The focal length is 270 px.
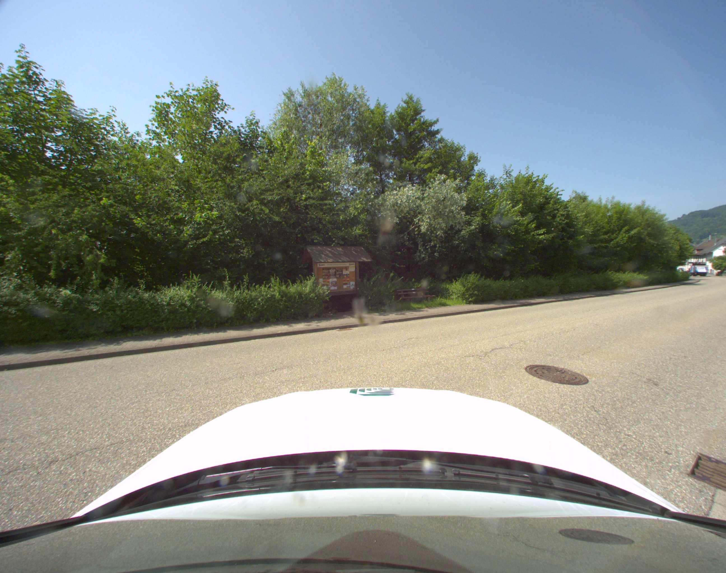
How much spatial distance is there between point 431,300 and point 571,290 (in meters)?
11.6

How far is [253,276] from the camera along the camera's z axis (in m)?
9.97

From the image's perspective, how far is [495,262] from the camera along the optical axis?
60.3 feet

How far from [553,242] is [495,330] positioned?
16.0 metres

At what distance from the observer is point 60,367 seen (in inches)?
190

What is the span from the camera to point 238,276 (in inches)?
385

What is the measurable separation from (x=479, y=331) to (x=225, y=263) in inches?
353

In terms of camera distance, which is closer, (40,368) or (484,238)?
(40,368)

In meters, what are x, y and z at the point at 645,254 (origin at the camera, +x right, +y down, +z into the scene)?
(34.05, -3.74, 33.31)

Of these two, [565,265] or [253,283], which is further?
[565,265]

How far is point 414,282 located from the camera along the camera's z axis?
17.3 meters

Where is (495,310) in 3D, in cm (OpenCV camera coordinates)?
(562, 114, 1203)

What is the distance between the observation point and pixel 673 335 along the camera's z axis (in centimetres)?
679

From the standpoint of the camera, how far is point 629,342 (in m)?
6.11

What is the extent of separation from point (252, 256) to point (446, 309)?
8.16 m

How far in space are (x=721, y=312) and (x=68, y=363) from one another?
20401 millimetres

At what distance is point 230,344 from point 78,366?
2.45m

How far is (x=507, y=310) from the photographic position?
1210cm

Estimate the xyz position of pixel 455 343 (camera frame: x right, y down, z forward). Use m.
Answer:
(1.89, 1.26, 5.90)

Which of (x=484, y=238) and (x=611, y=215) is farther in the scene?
(x=611, y=215)

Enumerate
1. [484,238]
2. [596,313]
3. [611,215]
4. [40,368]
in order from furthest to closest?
[611,215]
[484,238]
[596,313]
[40,368]

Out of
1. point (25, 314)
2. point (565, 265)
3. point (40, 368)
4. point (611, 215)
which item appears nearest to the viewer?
point (40, 368)

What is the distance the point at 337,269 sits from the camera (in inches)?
437
